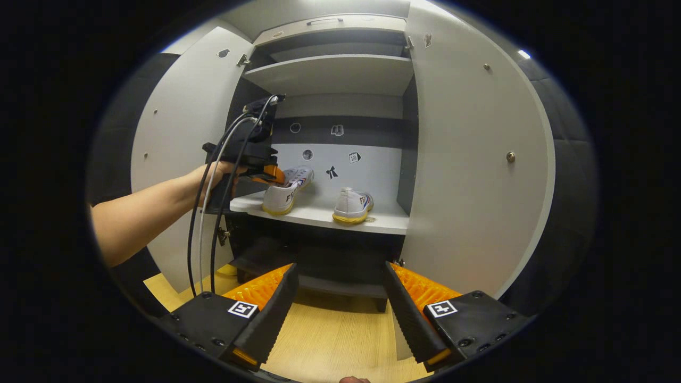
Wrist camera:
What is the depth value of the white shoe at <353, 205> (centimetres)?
About 32 centimetres.
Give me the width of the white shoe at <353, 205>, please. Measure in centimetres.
About 6 centimetres.
